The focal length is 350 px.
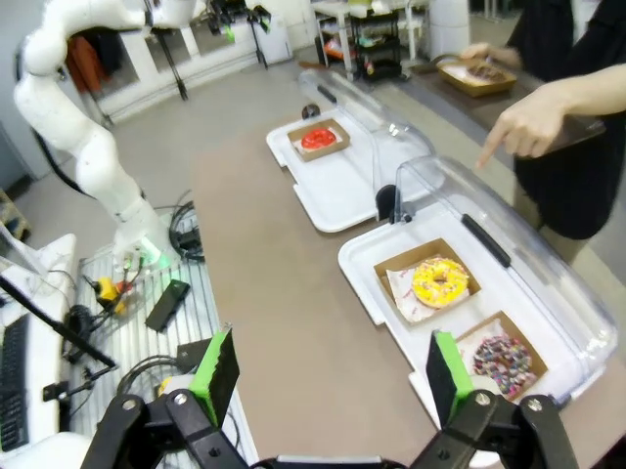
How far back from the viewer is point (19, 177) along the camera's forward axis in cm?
338.3

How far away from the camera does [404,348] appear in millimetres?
518

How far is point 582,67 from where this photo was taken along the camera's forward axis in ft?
1.457

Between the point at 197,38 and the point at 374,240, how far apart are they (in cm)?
423.2

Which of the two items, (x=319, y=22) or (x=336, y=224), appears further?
(x=319, y=22)

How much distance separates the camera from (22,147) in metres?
3.162

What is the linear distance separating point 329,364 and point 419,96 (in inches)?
112.98

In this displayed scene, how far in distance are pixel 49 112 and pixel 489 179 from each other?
219.1cm

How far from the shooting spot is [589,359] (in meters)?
0.298

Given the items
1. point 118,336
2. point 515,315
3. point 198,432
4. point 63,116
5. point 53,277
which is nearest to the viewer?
point 198,432

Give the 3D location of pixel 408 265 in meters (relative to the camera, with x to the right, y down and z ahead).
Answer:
(0.172, 0.040, 0.626)

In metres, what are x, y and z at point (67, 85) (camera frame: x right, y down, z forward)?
(-2.844, -1.827, 3.100)

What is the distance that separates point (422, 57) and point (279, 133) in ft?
10.521

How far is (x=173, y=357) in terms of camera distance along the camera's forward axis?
763 mm

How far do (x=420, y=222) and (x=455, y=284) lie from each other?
0.181m

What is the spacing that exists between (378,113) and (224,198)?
0.428m

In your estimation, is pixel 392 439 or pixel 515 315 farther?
pixel 515 315

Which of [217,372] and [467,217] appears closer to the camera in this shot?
[217,372]

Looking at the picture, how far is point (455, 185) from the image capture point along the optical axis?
52.7cm

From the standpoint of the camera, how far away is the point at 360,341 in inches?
22.03

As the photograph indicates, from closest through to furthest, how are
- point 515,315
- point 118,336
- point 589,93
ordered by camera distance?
point 589,93
point 515,315
point 118,336

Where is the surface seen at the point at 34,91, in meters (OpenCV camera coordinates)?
(-0.607, -0.332, 0.548)

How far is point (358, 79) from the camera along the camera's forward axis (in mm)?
3219
